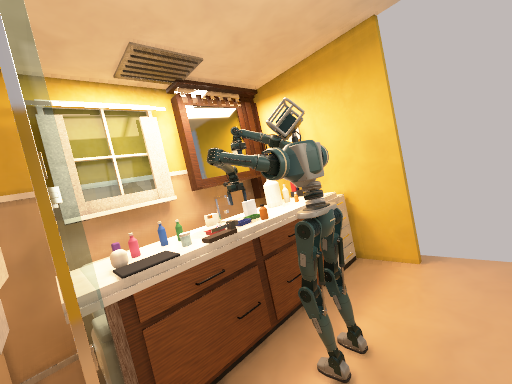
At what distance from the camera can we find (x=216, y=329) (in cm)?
148.9

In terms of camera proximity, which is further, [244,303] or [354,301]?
[354,301]

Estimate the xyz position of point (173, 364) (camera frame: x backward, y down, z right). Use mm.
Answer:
(-1292, 954, -456)

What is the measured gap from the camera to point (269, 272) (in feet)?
6.063

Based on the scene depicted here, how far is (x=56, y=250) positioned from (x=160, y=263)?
50.7 cm

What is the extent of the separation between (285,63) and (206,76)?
0.986 metres

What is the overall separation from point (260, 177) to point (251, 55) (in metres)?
1.600

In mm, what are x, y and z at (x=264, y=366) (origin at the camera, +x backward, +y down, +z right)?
(-1545, 1154, 56)

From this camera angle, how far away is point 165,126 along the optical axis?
2.841 metres

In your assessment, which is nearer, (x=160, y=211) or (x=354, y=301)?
(x=354, y=301)

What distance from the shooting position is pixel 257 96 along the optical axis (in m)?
3.546

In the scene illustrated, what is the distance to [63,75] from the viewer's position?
2170mm

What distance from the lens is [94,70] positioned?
219.7cm

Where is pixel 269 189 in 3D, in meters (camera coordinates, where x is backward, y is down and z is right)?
(-2.588, -0.028, 0.150)

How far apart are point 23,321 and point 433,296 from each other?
3.300m

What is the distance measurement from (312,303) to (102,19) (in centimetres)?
233.7

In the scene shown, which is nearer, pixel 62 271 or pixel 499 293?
pixel 62 271

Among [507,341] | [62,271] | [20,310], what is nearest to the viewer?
[62,271]

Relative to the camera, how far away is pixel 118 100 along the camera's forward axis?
99.24 inches

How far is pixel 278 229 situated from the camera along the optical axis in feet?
6.458

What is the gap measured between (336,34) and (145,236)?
2.995 metres

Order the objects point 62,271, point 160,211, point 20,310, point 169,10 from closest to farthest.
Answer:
1. point 62,271
2. point 169,10
3. point 20,310
4. point 160,211

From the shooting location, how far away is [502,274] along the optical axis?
1.959m
